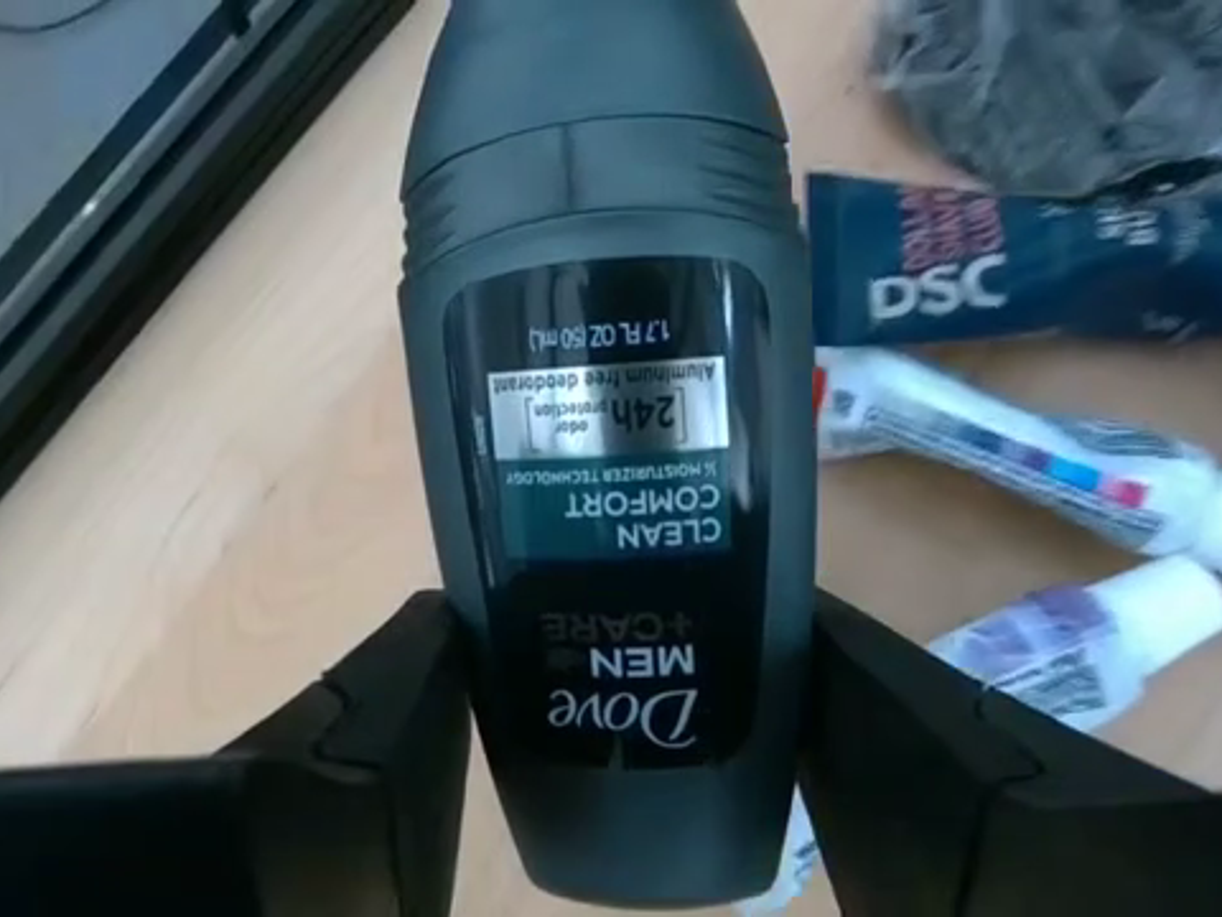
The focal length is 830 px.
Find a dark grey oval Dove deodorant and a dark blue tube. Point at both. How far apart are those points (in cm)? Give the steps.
Dark grey oval Dove deodorant: at (607, 319), depth: about 7.7 cm
Dark blue tube: at (945, 266), depth: about 15.4 cm
Offset across the image: about 7.3 cm
Depth offset = 15.4 - 7.7 = 7.7 cm
Straight-line distance = sqrt(offset across the image^2 + depth offset^2) = sqrt(7.3^2 + 7.7^2) = 10.6 cm
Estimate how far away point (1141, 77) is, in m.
0.18
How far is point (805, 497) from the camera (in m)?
0.09
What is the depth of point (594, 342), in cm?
7.8
